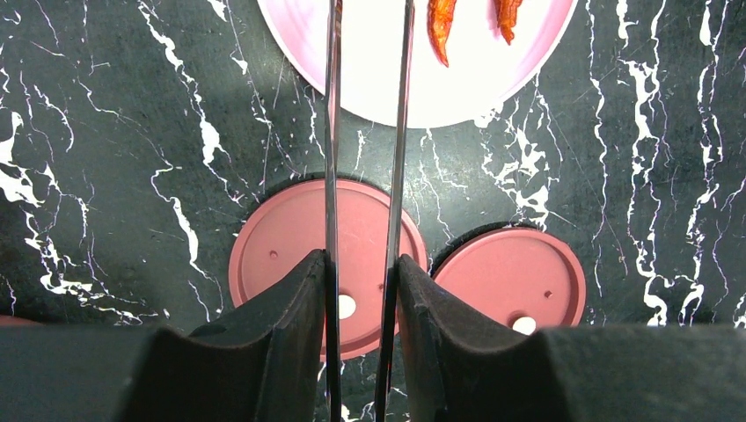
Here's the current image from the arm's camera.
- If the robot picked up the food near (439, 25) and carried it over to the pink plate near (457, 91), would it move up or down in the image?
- down
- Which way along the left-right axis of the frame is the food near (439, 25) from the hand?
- right
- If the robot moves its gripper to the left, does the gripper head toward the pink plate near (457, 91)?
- no
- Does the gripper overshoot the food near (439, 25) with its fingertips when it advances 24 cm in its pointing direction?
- yes
